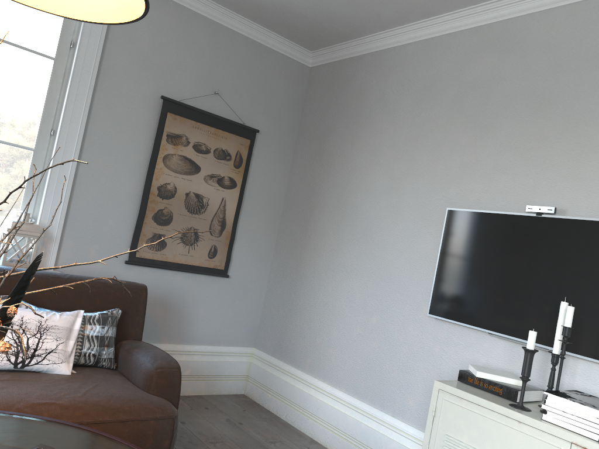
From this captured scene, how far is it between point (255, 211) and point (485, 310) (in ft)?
6.46

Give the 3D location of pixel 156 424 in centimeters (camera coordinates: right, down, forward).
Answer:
(-61, 87, 222)

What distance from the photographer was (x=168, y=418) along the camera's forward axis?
2277mm

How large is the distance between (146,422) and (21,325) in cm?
68

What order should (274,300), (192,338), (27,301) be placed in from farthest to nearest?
(274,300)
(192,338)
(27,301)

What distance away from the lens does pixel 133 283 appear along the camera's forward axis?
114 inches

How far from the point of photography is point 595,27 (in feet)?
8.10

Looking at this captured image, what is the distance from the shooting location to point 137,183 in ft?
11.2

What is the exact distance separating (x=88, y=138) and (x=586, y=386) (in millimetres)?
2982

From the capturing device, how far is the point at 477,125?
288 centimetres

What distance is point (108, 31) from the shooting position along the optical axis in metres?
3.23

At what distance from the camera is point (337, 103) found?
152 inches

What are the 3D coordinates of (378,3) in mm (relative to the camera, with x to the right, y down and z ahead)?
(477, -1318, 3145)

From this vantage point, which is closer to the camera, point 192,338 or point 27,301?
point 27,301

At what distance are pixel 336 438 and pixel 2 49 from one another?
9.88 feet

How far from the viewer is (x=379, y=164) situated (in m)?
3.41

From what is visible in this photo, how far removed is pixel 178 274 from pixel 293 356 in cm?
101

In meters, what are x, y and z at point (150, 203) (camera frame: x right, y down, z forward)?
(-0.99, -0.12, 3.44)

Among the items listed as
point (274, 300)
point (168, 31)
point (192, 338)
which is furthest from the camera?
point (274, 300)

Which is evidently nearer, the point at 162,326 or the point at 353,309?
the point at 353,309

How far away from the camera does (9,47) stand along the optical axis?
2.95 m

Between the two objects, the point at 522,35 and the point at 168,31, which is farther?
the point at 168,31

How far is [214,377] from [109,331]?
1.45m
